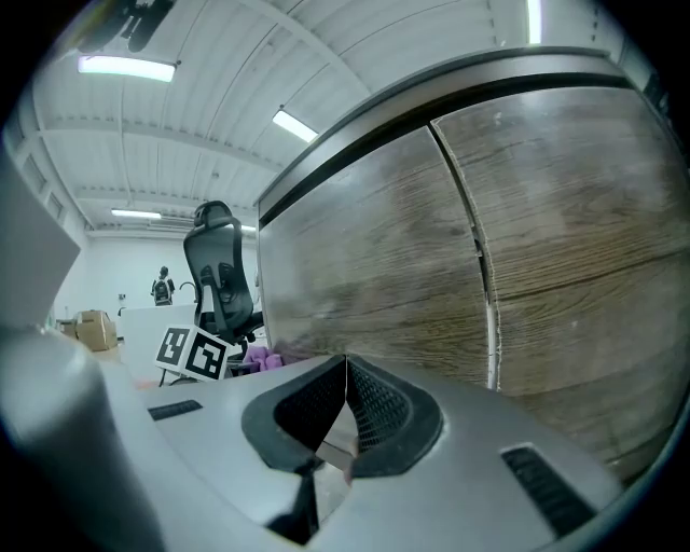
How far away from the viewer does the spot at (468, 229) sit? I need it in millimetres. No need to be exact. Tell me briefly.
123mm or so.
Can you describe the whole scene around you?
A gripper with dark, textured pads is close to a large wood-grain panelled surface with a gap between two panels. Behind it is a bright white room with long ceiling lights, a black mesh office chair and some cardboard boxes. A white object with black square marker patterns sits near the chair.
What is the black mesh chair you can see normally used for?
It's normally used for sitting at a desk while working.
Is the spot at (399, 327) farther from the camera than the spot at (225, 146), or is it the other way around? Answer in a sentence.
The more distant is the spot at (225, 146).
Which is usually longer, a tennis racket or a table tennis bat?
A tennis racket is usually much longer than a table tennis bat.
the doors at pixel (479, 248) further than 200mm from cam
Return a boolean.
False
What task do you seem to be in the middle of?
Possibly approaching a wooden cabinet
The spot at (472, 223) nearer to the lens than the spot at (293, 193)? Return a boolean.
True
